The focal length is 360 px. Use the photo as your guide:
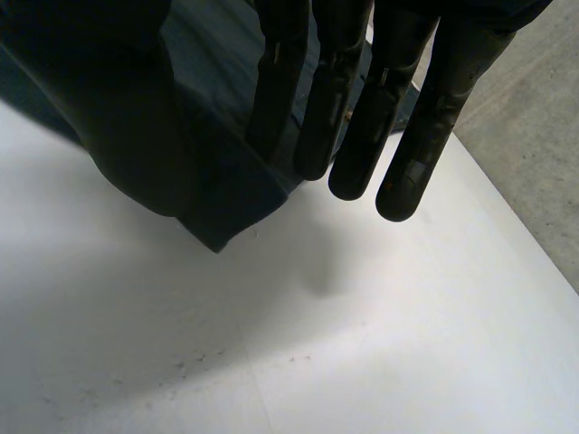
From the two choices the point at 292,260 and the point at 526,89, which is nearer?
the point at 292,260

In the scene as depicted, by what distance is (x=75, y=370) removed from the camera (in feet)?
0.279

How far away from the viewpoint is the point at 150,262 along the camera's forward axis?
112mm

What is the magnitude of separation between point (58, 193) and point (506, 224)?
1.611 feet

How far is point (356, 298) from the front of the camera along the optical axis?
166mm

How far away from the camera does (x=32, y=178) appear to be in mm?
106

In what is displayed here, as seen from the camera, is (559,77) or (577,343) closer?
(577,343)

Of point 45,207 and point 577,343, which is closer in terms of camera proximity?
point 45,207

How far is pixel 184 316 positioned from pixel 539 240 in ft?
1.851

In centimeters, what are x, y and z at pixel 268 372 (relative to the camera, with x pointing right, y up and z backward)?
(-0.6, -5.1, -11.5)

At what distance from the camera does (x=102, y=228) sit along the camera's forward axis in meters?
0.109

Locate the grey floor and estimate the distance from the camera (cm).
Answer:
[534, 108], 51.9 cm

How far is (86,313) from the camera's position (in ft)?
0.306

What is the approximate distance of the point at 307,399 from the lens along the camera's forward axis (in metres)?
0.119

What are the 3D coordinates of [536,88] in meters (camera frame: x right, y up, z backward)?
(0.367, 0.185, -0.517)

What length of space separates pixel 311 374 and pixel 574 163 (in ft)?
1.778

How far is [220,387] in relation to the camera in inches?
4.05
